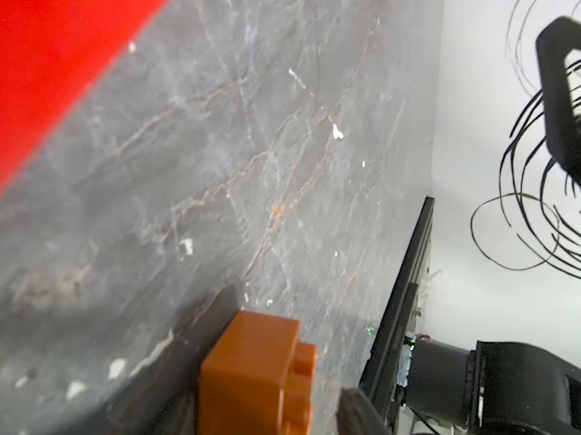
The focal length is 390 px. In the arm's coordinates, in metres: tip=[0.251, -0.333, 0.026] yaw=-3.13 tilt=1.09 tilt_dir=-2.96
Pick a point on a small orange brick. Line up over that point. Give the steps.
Small orange brick: at (252, 404)
Spot straight below the gripper: (263, 391)
Gap right in the picture: about -0.011 m
Gap up in the picture: about 0.007 m (measured parallel to the ground, though from here the point appears below the landing spot)
Picture right, in the arm's axes = (cos(yaw), sin(yaw)) = (cos(-3.13), sin(-3.13)) = (-1.000, -0.012)
Picture up, in the arm's axes = (-sin(yaw), cos(yaw)) = (0.012, -1.000)
Move = gap right * picture right + gap up * picture up = -0.011 * (-1.000, -0.012) + 0.007 * (0.012, -1.000) = (0.011, -0.007) m
Goal = tip + move = (0.251, -0.333) + (0.011, -0.007) = (0.262, -0.340) m
Distance to move = sqrt(0.011^2 + (-0.007)^2) = 0.013 m
Already lined up (within 0.02 m)? 0.013 < 0.02, so yes
